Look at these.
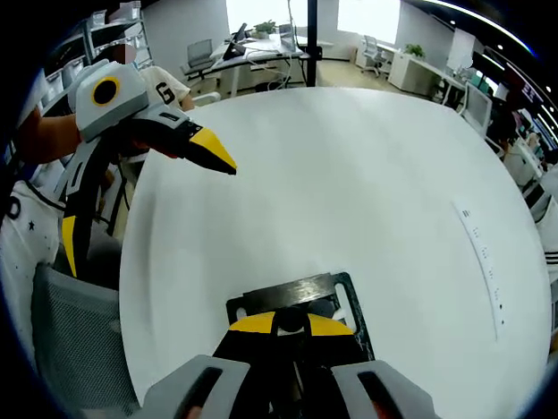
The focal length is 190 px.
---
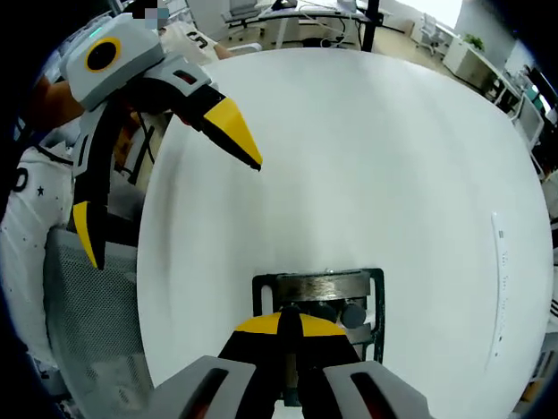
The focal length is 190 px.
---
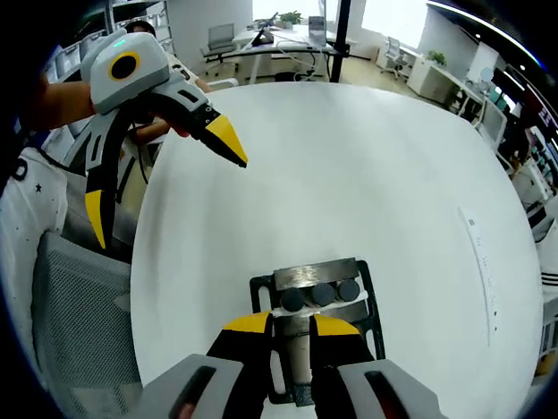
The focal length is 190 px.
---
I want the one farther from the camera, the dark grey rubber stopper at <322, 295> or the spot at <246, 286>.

the spot at <246, 286>

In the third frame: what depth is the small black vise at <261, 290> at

around 196 millimetres

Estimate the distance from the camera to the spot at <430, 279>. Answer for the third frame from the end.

around 180 millimetres

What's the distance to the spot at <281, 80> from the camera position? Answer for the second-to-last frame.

around 302 millimetres

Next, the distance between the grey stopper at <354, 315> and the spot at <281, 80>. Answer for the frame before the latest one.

around 377 millimetres

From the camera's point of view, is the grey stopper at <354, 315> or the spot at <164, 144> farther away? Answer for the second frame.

the spot at <164, 144>

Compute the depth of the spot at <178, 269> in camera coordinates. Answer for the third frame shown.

around 210 millimetres

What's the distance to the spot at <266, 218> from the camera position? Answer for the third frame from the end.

around 245 millimetres

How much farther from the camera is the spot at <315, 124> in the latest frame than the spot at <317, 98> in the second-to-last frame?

73 millimetres

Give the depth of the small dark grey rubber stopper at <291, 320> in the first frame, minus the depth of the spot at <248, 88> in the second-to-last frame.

-195 millimetres

